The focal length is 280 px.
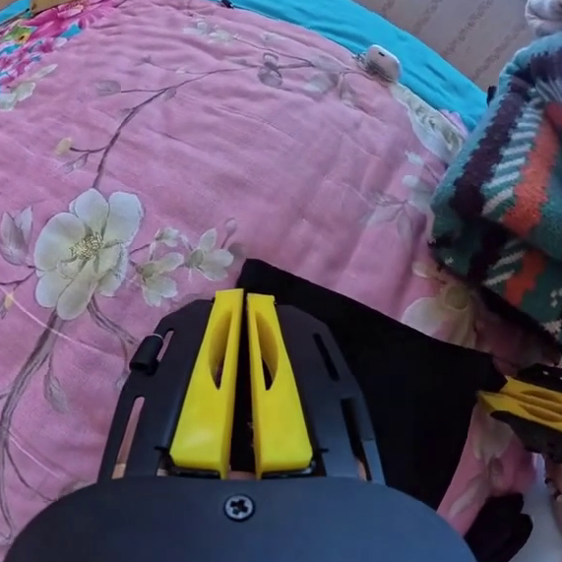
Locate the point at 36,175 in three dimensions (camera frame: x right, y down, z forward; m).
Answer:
(-0.190, -0.086, 0.155)

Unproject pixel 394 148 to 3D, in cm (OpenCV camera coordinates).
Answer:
(11.8, -13.5, 25.5)

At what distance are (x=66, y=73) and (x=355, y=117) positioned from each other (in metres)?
0.32

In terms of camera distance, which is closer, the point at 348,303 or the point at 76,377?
the point at 76,377

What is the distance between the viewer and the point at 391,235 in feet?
0.74

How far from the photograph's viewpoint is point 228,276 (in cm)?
17.6

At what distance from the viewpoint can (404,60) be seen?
0.33 m

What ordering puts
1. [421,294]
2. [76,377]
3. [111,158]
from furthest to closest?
[421,294] > [111,158] > [76,377]

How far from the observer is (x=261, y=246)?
18.8 centimetres

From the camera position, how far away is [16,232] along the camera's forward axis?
0.460 feet

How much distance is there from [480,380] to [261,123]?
0.30 metres

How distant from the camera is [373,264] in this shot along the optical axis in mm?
212

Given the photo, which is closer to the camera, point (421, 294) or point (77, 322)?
point (77, 322)

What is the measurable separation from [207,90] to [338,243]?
18.5cm

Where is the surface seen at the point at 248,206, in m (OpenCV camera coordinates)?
(-0.023, -0.054, 0.194)

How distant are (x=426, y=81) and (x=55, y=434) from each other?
1.871ft

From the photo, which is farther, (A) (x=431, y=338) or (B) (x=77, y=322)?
(A) (x=431, y=338)

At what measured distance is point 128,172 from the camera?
0.18m

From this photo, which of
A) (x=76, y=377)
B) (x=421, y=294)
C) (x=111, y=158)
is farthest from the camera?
(x=421, y=294)

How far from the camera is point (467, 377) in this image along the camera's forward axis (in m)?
0.20

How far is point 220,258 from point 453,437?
0.23 meters

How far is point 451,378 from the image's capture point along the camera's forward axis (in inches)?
7.68

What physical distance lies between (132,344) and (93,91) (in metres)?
0.24
